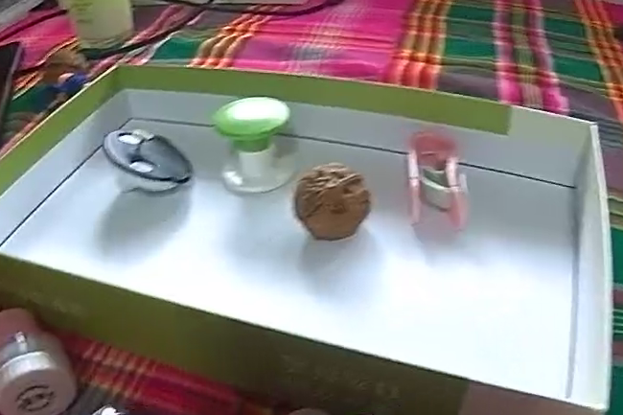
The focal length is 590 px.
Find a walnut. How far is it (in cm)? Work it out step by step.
Location: (330, 195)
Endpoints: (294, 202), (371, 202)
Apparent span = 371 - 294 = 77 px
Actual span: about 2.9 cm
Depth = focal length * actual span / apparent span = 590 * 2.9 / 77 = 22.2 cm
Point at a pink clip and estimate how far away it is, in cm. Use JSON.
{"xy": [430, 151], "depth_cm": 23.5}
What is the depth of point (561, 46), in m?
0.343
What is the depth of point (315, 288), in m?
0.212
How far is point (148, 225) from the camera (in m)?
0.250
